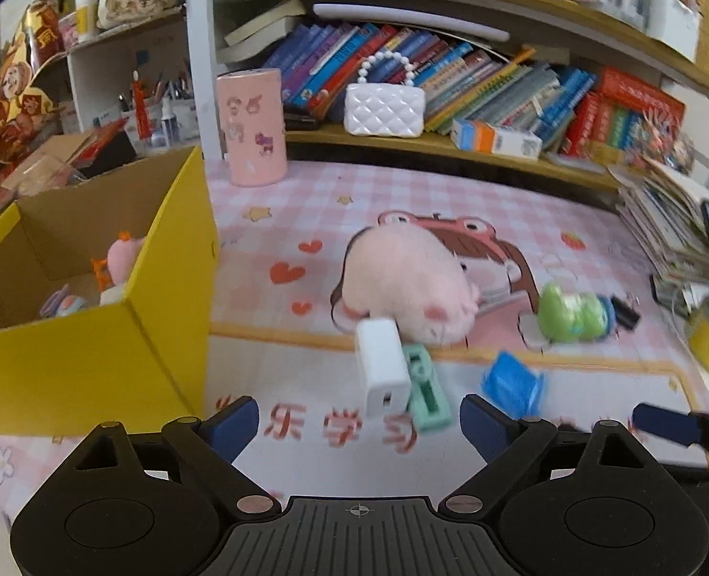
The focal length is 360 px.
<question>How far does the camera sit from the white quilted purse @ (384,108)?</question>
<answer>50.5 centimetres</answer>
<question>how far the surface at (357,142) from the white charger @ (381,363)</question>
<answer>43.3 centimetres</answer>
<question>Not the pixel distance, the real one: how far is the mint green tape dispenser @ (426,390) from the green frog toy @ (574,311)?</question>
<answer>14.4 centimetres</answer>
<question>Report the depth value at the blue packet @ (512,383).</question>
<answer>22.0 centimetres</answer>
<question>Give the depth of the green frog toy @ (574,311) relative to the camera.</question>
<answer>25.2 centimetres</answer>
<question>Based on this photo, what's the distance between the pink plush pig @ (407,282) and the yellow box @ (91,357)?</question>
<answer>19.9 centimetres</answer>
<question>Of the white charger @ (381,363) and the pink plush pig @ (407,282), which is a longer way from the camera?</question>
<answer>The pink plush pig</answer>
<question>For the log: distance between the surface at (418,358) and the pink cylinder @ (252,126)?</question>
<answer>36.4 centimetres</answer>
